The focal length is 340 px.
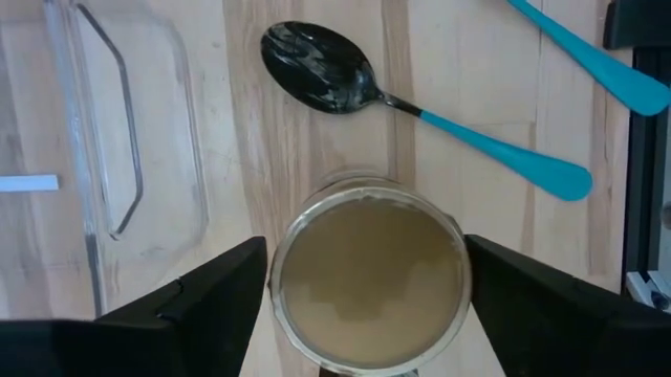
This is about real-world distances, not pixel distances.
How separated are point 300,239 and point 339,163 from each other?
0.113m

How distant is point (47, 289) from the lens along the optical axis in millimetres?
216

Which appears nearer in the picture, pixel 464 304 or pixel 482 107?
pixel 464 304

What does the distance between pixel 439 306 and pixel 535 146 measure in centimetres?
14.9

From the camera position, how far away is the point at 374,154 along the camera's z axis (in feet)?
0.665

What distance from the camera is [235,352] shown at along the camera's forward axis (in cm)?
8.1

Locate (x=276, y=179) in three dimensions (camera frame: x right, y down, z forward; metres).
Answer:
(-0.037, -0.007, 0.205)

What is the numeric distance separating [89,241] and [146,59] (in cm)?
11.9

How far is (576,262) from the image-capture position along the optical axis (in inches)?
8.28

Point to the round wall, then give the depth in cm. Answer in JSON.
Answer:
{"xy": [275, 283], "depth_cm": 9.7}

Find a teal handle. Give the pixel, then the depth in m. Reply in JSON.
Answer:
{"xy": [507, 154], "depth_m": 0.200}

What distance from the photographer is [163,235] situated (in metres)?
0.211

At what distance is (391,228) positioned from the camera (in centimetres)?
9.5

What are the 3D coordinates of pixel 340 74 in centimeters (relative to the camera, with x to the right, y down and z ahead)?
(0.1, -6.3, 18.3)

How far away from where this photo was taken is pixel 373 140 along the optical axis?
202 millimetres

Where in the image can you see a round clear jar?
(366, 266)

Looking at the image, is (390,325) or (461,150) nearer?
(390,325)

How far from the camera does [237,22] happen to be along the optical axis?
0.634 ft

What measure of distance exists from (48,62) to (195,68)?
87 millimetres

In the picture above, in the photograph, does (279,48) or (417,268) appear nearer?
(417,268)
